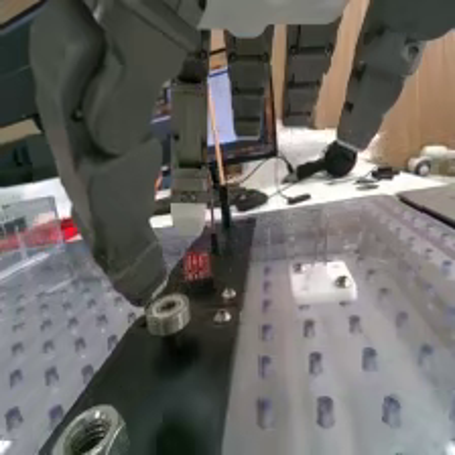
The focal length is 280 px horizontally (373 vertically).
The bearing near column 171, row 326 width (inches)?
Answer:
It's about 0.9 in across.
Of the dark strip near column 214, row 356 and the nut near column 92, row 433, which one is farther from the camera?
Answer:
The dark strip is more distant.
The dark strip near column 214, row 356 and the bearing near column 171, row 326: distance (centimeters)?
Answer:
Just about 2.4 cm.
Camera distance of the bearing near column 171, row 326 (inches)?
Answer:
The camera is 5.5 in from the bearing near column 171, row 326.
